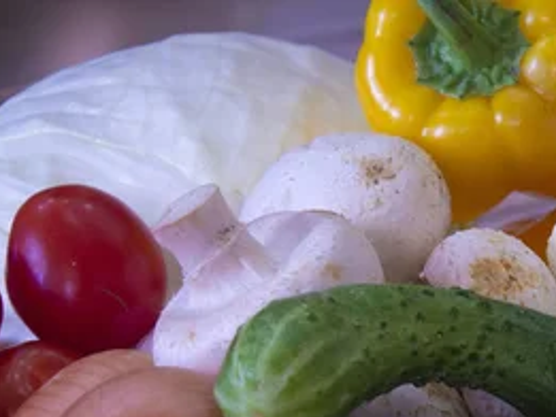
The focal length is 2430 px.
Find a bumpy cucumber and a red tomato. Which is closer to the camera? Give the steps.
Bumpy cucumber: at (407, 347), depth ≈ 65.7 cm
Red tomato: at (84, 271), depth ≈ 78.6 cm
Depths: 65.7 < 78.6
Closer: bumpy cucumber
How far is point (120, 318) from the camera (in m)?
0.798
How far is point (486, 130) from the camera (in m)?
0.863
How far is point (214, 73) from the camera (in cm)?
94.1
